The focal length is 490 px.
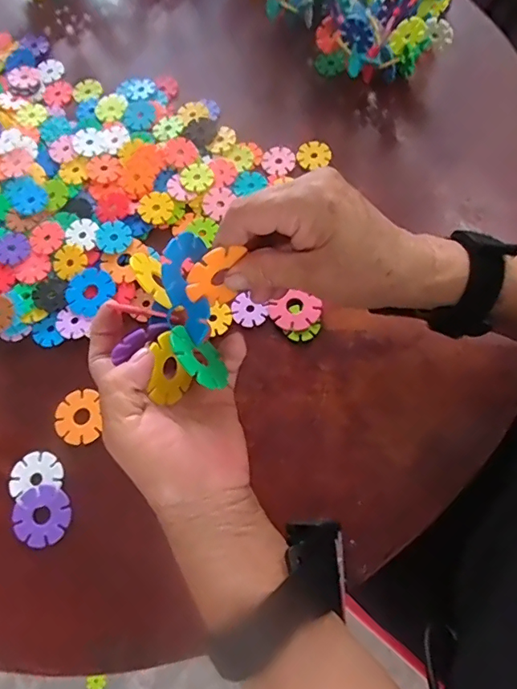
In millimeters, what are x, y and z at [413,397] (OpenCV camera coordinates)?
(117, 40, 368)

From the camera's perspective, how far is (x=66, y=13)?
55.7cm

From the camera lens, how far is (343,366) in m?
0.386

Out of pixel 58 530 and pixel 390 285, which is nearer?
pixel 390 285

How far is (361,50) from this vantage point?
1.376ft

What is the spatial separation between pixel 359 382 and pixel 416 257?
0.466ft

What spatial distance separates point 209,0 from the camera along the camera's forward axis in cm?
58.0

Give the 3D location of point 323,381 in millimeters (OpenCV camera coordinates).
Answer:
(52, 29, 384)

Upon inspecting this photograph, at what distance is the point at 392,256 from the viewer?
0.835 feet

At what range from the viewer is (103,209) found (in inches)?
17.48

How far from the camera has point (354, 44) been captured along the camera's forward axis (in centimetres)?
41.7

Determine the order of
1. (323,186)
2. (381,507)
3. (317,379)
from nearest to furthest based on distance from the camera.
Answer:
(323,186), (381,507), (317,379)

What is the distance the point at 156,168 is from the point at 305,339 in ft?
0.701

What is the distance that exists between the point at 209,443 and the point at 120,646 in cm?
17.4

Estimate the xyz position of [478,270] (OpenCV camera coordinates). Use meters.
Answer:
(0.120, -0.040, 0.265)

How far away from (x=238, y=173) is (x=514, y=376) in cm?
29.2

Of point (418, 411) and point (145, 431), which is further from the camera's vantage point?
point (418, 411)

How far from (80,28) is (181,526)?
0.572 m

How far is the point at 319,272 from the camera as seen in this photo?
25.5cm

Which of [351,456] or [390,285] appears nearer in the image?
[390,285]

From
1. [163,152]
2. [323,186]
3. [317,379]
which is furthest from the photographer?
[163,152]

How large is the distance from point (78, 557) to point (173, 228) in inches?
11.08

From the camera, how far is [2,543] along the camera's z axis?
359mm
